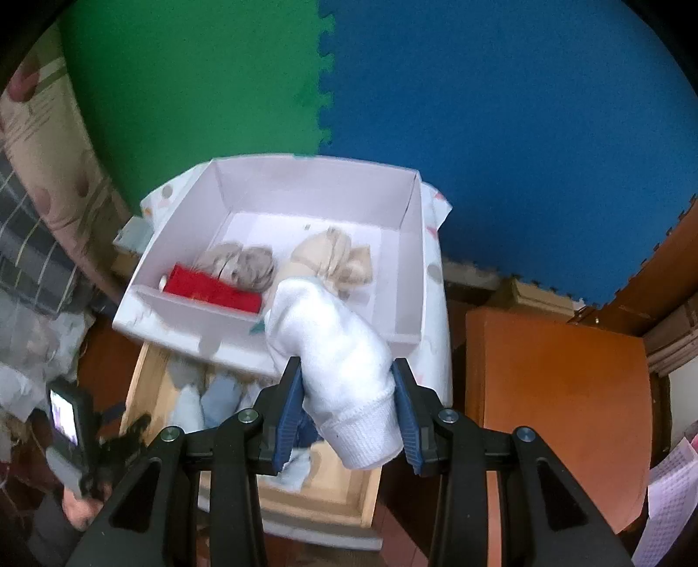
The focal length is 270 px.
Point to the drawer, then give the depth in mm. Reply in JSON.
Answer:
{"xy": [344, 488], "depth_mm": 346}

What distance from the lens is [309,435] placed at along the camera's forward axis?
374mm

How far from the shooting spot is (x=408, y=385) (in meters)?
0.096

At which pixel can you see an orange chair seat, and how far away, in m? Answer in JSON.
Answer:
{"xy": [554, 405], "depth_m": 0.255}

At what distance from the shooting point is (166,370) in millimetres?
417

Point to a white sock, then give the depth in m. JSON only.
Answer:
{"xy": [340, 362], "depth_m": 0.104}

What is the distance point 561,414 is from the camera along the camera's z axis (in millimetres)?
249

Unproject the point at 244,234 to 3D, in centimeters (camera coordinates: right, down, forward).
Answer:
(-16.7, -9.8, 39.7)

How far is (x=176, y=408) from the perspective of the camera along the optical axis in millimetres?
342

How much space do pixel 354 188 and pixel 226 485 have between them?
372 mm

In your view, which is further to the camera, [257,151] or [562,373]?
[257,151]

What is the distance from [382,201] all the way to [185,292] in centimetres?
29.2

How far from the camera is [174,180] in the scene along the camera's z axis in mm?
472

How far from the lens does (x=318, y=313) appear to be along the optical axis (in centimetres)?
10.9

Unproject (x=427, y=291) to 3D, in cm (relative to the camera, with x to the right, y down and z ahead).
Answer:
(10.7, -0.6, 36.0)

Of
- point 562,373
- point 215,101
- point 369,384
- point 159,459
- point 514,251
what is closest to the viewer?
point 159,459

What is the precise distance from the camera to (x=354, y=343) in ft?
0.356

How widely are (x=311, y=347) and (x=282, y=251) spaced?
1.004 feet

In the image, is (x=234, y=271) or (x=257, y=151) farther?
(x=257, y=151)

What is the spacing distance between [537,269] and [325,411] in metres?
0.749
